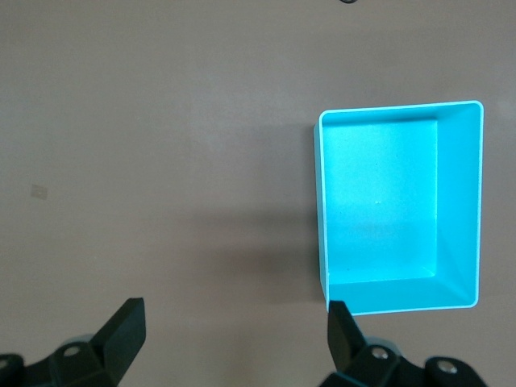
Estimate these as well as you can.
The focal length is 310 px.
the blue box @ (401, 110) gripper-relative location (inches) ... right by 8.8, up by 5.9, forward by 12.3
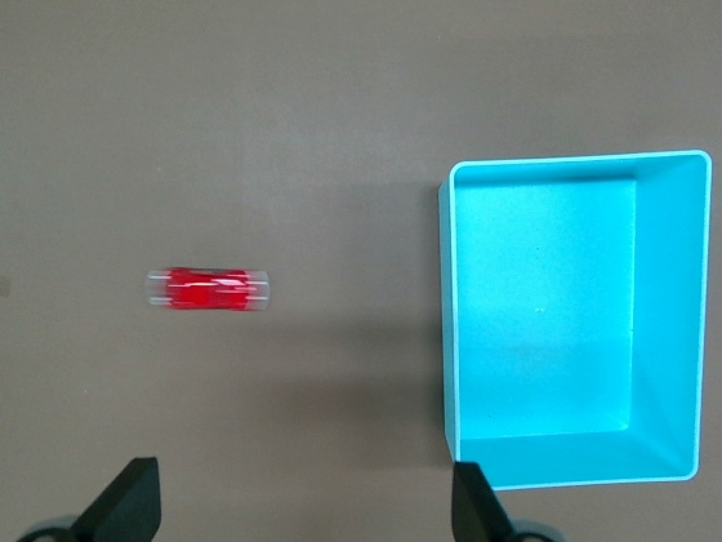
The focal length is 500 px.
the toy @ (208, 291) gripper-relative location (inches) ... left by 5.5, up by 0.6, forward by 16.0
